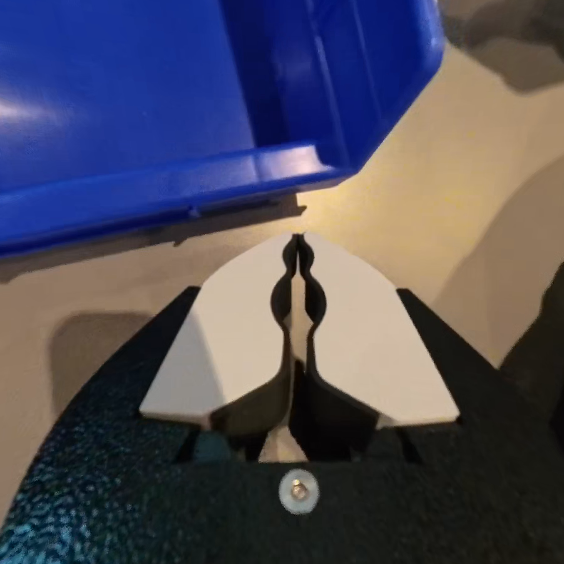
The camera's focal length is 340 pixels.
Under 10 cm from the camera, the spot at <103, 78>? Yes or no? No.
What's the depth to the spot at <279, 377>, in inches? Estimated at 2.9 in.
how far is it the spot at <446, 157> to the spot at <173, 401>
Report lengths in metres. Around 0.192 m, point to point.
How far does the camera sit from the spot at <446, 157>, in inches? About 7.4 in from the camera.
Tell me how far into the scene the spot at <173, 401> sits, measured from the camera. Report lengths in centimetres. Around 6.9 cm.
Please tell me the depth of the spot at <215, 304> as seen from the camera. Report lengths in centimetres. Roughly 9.1 cm from the viewpoint.
